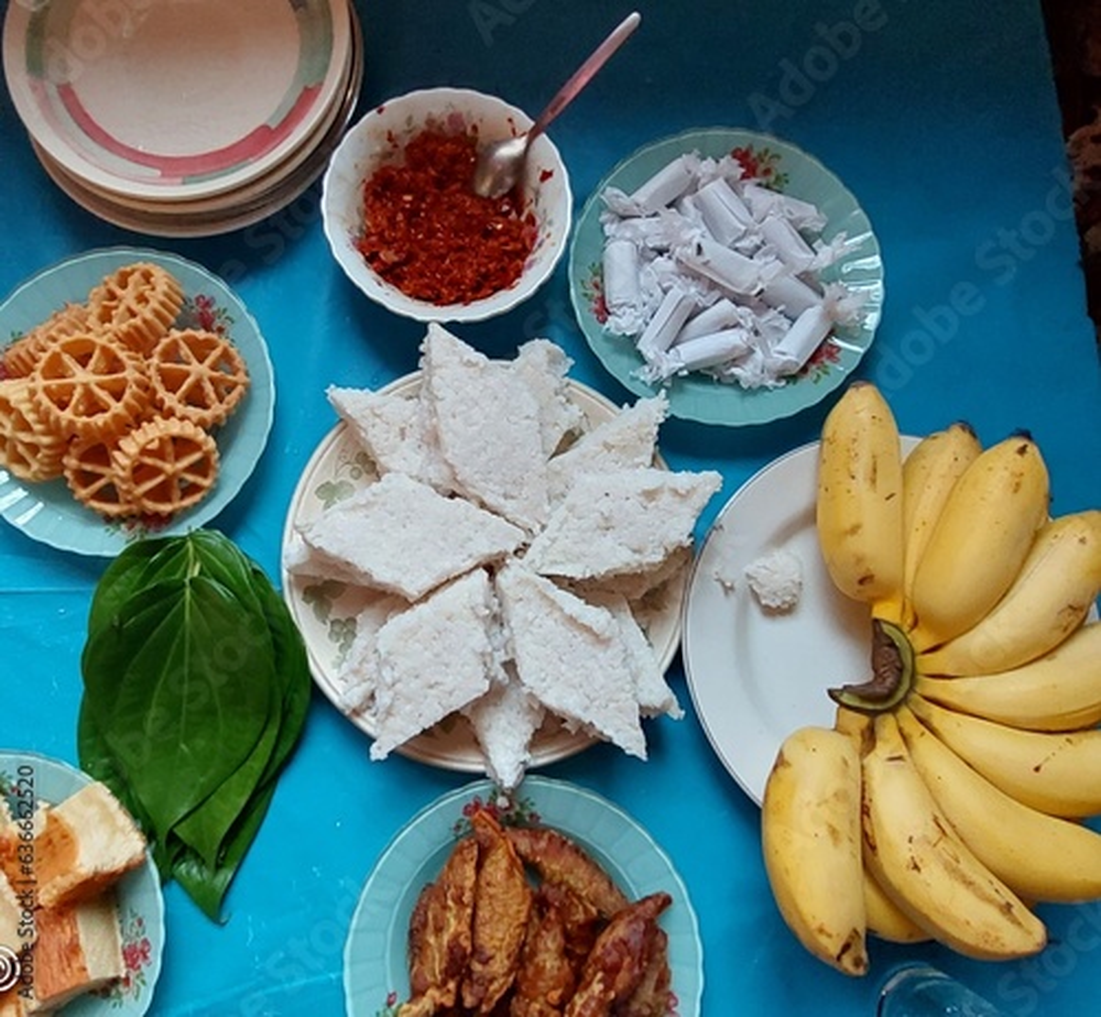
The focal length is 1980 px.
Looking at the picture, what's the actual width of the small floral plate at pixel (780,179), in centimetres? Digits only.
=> 19.5
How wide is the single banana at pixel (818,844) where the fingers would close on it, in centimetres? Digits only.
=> 5.2
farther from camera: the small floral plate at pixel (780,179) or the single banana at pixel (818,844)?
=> small floral plate
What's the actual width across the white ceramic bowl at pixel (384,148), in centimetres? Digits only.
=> 15.1
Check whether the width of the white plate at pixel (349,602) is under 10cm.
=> No.
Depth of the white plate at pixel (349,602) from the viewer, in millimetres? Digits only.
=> 1212
